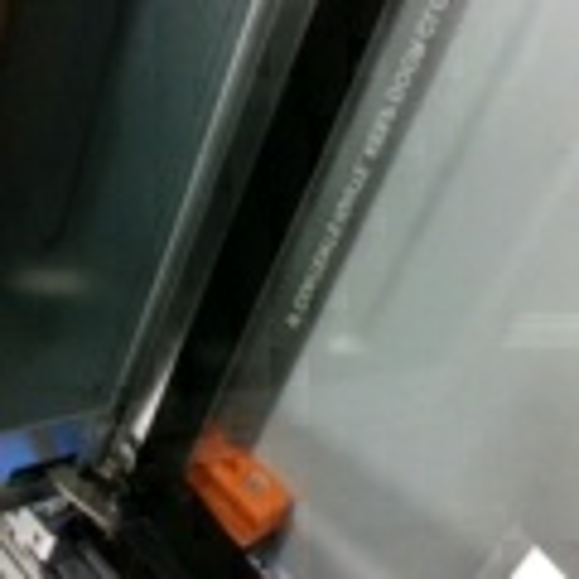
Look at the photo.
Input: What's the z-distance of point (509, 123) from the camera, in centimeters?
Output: I'd say 16.8 cm.
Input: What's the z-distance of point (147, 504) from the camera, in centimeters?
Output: I'd say 21.6 cm.
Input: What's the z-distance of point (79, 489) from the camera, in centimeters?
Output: I'd say 21.4 cm.
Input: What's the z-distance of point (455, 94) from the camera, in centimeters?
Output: I'd say 17.4 cm.
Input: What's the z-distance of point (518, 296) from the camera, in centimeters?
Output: I'd say 16.9 cm.
